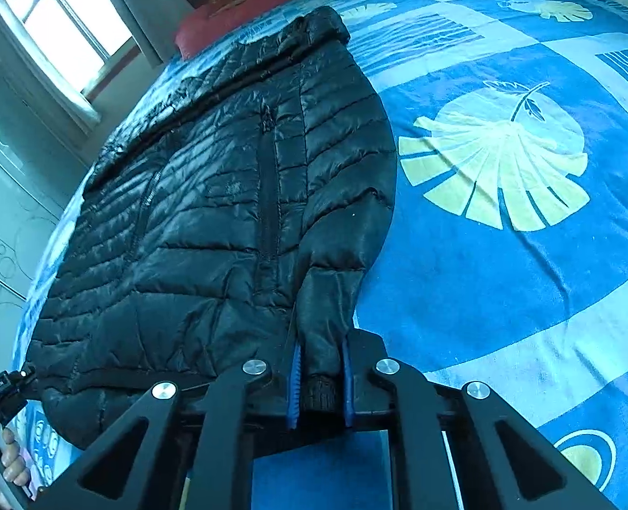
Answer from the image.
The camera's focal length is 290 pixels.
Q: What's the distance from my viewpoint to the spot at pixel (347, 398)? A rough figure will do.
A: 7 cm
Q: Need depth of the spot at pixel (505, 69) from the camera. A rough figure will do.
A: 17 cm
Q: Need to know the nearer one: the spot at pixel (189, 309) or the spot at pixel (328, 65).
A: The spot at pixel (189, 309)
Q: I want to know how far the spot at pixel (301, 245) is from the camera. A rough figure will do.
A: 14 cm
